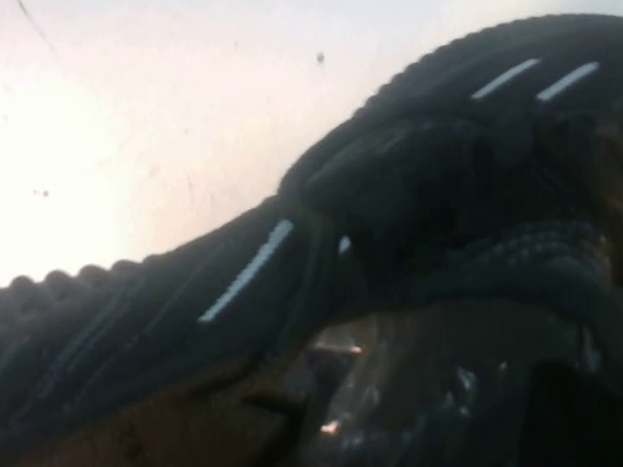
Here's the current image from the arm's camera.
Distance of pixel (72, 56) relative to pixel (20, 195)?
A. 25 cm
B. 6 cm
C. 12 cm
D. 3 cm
B
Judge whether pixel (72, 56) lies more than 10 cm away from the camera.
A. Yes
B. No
A
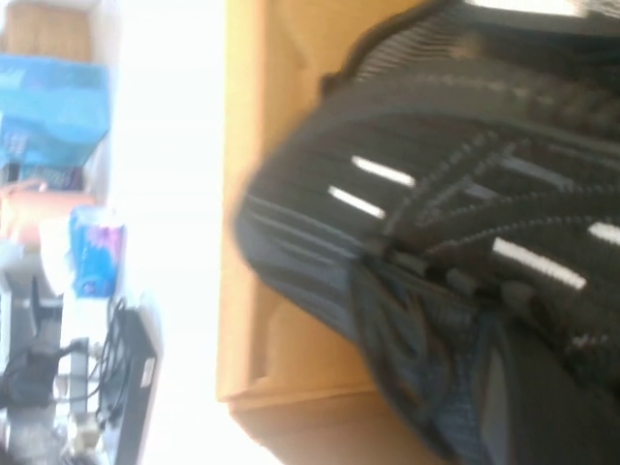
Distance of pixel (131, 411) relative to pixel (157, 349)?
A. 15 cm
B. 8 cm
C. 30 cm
B
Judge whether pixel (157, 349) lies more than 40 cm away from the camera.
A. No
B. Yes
B
